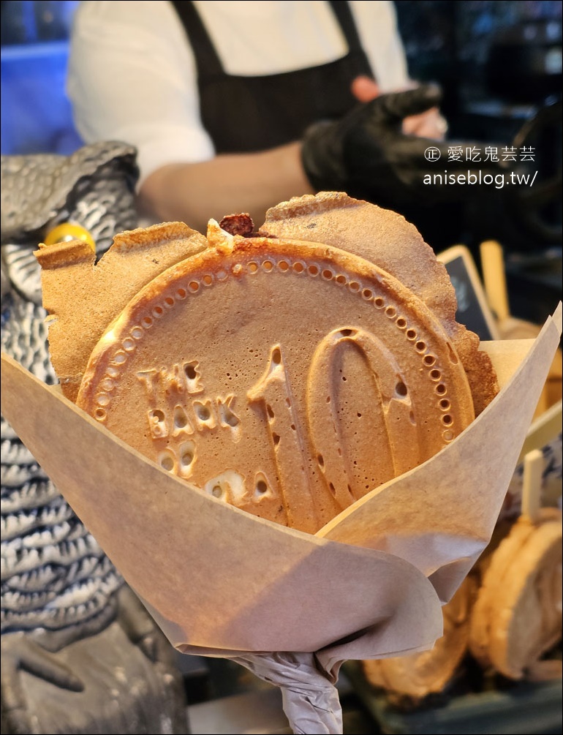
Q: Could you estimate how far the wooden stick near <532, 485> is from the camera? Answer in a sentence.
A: The camera is 644 mm from the wooden stick near <532, 485>.
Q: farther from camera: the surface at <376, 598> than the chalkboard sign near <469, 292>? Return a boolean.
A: false
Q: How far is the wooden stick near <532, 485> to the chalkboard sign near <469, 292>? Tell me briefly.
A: approx 119 mm
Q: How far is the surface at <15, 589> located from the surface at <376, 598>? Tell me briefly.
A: Around 267 mm.
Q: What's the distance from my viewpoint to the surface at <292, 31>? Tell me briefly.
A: Roughly 708 mm from the viewpoint.
